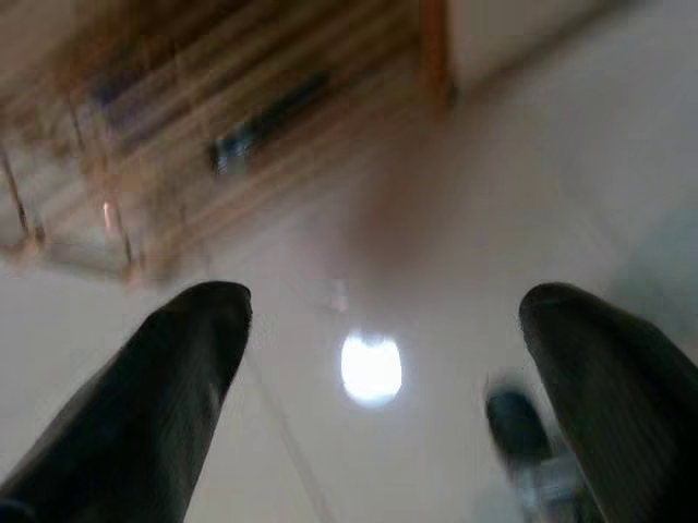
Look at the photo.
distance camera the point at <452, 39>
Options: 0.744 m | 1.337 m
0.744 m
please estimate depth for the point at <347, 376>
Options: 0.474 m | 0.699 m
0.699 m
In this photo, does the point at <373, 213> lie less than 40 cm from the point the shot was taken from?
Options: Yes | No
No
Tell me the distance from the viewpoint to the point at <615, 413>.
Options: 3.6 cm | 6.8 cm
6.8 cm
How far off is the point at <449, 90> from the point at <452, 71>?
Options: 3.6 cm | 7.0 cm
3.6 cm
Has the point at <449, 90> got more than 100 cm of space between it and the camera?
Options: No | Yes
No
